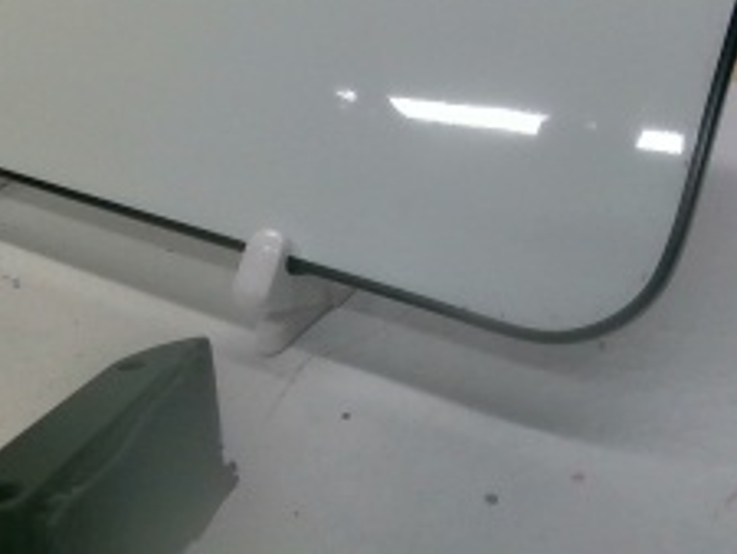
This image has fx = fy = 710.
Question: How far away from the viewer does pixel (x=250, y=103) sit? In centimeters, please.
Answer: 21.6 cm

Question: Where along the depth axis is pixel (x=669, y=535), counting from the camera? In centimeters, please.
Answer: 14.8 cm

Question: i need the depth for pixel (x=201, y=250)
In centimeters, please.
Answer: 26.1 cm

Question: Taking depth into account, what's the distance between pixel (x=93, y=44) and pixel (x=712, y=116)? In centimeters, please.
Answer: 19.4 cm

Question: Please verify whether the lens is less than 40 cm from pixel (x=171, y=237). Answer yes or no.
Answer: Yes

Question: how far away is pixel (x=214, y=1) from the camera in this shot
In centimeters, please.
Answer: 22.7 cm

